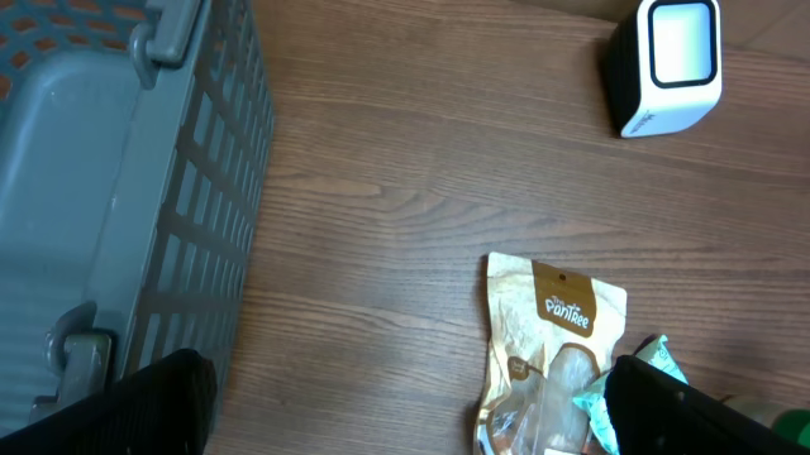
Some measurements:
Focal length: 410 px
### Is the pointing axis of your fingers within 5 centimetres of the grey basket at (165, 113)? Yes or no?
No.

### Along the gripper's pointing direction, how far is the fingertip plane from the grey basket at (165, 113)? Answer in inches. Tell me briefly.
To be level with the grey basket at (165, 113), the gripper must still advance 3.2 inches.

